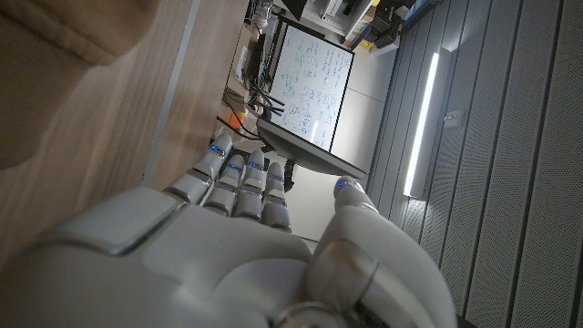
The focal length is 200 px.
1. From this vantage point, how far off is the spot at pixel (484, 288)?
116.4 cm
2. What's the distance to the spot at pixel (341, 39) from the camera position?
247.2 cm
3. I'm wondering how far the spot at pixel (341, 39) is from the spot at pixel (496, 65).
154.9 cm
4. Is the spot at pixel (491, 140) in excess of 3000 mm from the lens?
no
